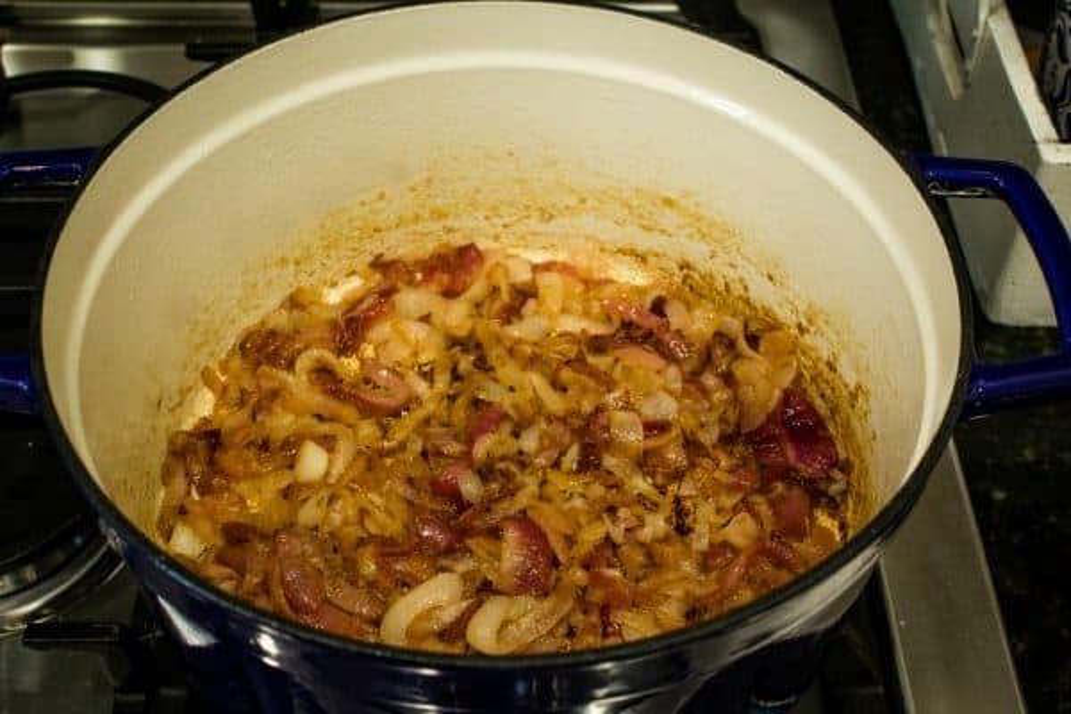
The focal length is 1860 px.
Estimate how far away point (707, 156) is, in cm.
62.7
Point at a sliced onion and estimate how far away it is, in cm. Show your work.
Position in the image: (420, 604)
Endpoints: (381, 636), (459, 575)
Size in pixels = √((459 − 381)² + (636 − 575)²) = 99 px
True size ≈ 3.0 cm
Depth = focal length × true size ÷ size in pixels = 1860 × 3.0 ÷ 99 = 56.4 cm
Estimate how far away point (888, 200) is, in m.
0.555
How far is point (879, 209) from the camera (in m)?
0.563
